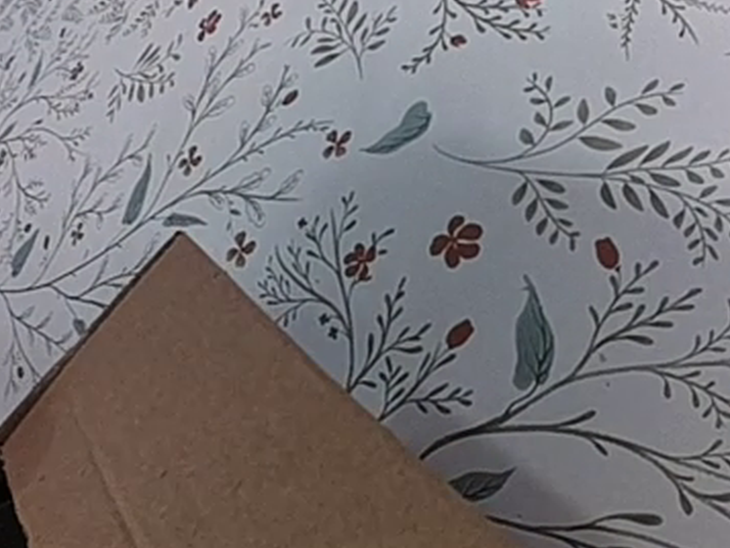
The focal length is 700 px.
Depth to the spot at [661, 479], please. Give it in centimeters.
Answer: 15.9
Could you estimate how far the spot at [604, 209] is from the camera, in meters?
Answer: 0.189
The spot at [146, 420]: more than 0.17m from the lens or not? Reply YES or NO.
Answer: NO
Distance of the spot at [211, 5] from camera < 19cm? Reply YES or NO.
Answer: NO
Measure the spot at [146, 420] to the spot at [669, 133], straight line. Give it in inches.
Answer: 6.2
